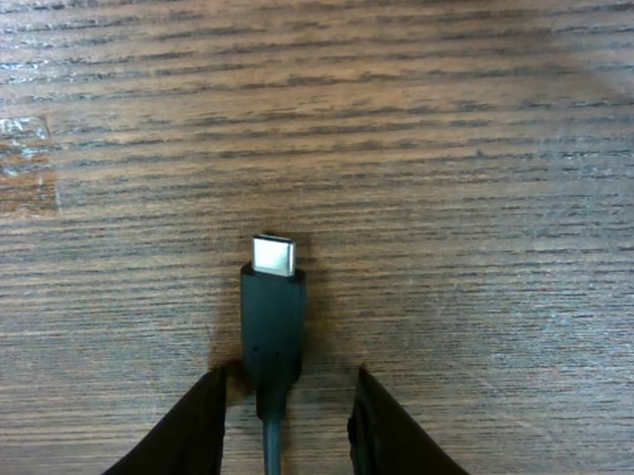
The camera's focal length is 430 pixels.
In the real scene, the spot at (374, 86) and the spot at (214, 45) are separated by 2.7 cm, point to point.
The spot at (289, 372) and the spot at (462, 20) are 7.2 cm apart.
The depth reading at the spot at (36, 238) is 7.9 cm.
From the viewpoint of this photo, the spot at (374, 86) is 7.1 cm away.
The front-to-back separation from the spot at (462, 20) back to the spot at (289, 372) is 2.2 cm.
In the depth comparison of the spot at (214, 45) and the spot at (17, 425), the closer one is the spot at (214, 45).
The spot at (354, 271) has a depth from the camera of 8.4 cm.
